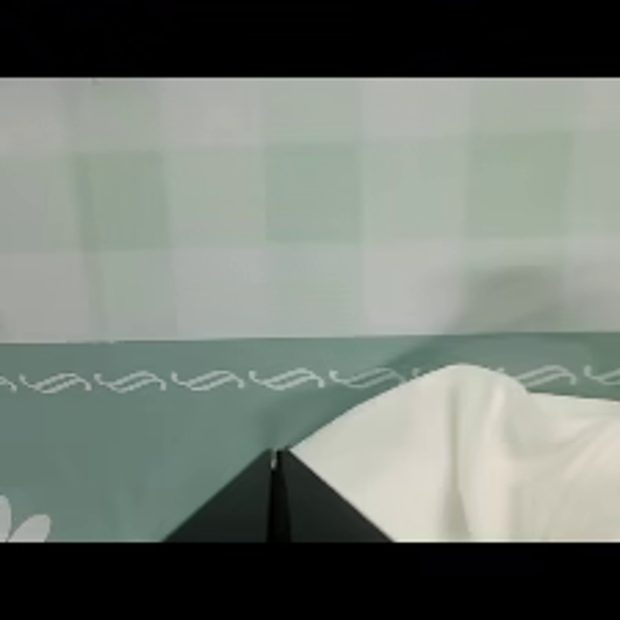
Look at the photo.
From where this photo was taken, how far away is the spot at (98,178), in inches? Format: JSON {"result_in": 10.6}
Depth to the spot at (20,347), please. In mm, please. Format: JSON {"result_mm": 294}
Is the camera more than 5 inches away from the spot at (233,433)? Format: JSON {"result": true}
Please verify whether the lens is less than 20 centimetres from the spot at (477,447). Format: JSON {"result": false}
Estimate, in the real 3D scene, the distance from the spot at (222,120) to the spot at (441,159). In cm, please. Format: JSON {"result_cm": 9.1}
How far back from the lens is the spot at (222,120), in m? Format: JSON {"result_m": 0.261}
